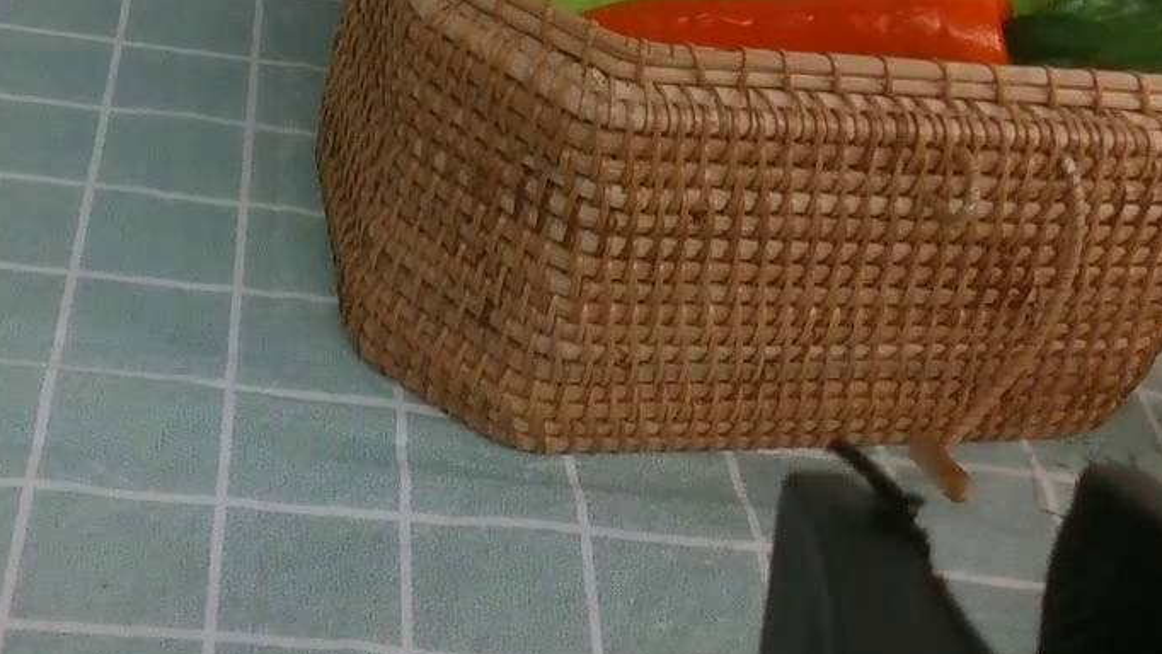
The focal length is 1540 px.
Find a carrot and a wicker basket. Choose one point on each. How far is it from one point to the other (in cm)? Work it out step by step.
Carrot: pixel (898, 17), depth ≈ 45.5 cm
Wicker basket: pixel (694, 247), depth ≈ 38.2 cm
Difference across the image ≈ 10.0 cm
Depth difference = 45.5 − 38.2 = 7.3 cm
Distance = √(difference across the image² + depth difference²) = √(10.0² + 7.3²) = 12.4 cm
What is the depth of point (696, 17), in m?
0.479
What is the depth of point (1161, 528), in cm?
10.4
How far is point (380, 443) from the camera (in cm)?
42.2
